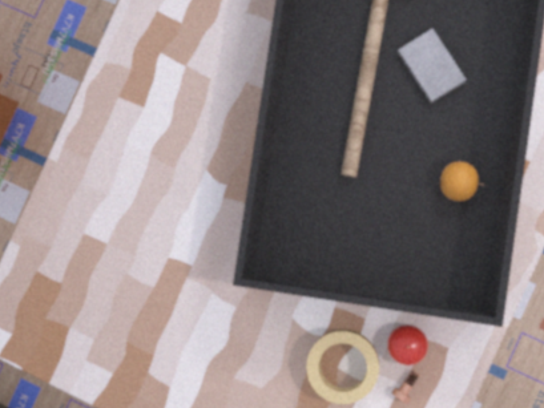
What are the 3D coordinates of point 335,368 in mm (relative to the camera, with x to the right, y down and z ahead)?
(103, 267, 1327)

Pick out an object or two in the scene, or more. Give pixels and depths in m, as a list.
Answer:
- hammer [370,55]: 1.333 m
- box [431,65]: 1.324 m

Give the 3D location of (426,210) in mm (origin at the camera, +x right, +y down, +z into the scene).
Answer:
(249, 11, 1326)

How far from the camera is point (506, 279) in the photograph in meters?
1.187

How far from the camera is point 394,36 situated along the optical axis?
135.6 centimetres

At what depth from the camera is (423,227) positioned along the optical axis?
1324 mm

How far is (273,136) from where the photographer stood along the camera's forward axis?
4.444 ft

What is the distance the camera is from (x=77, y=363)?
4.545ft

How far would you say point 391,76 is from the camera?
4.434 ft

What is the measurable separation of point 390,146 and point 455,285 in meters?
0.246

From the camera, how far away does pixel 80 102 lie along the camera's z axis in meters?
1.422

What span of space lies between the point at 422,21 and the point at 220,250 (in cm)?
50.1

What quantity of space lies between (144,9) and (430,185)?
0.569 meters

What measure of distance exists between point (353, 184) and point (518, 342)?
94.0 cm

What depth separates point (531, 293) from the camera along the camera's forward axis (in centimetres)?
206.1
